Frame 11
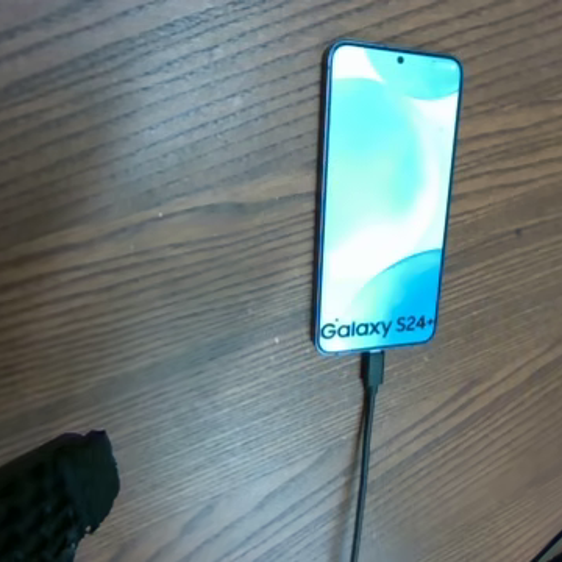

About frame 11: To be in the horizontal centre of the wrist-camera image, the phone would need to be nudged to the left.
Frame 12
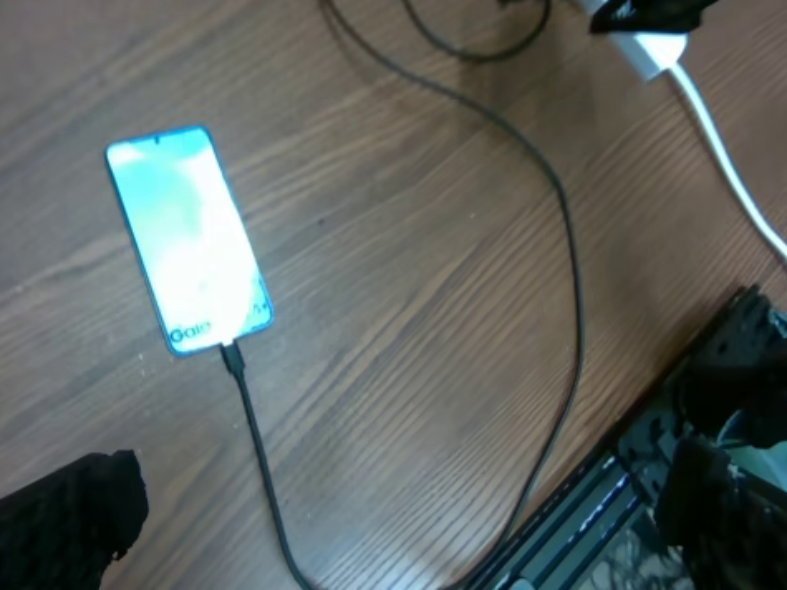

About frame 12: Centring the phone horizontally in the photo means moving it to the right.
